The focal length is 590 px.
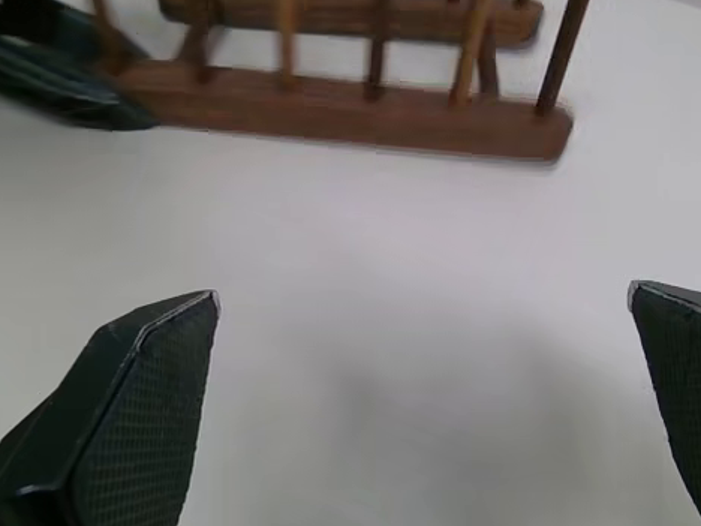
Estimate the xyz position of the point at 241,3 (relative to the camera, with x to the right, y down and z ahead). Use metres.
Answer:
(-0.059, -0.142, 0.327)

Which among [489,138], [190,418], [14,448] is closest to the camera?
[14,448]

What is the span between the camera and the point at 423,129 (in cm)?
25.7

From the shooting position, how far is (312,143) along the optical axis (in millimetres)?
266

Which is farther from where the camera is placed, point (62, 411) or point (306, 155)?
point (306, 155)

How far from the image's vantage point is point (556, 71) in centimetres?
24.0

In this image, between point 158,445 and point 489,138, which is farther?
point 489,138

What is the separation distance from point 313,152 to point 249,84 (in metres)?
0.041

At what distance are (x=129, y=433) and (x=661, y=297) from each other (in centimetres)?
7.9

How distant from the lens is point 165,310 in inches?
3.36

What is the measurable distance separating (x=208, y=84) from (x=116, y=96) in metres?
0.039

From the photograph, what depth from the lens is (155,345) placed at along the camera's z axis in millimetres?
76

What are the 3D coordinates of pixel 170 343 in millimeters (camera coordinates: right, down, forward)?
(-25, 11, 81)

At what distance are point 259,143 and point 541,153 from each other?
123 millimetres

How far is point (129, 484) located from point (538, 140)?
226 mm

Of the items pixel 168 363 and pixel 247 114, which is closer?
pixel 168 363

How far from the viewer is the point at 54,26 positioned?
0.862ft

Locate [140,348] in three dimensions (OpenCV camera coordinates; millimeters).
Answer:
(-26, 10, 73)

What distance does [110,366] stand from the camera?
6.9cm

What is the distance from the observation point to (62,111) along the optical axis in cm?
27.1

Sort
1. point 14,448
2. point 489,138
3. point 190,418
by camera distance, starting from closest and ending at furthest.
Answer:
point 14,448 → point 190,418 → point 489,138

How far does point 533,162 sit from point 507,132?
0.065 feet

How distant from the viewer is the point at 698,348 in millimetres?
80
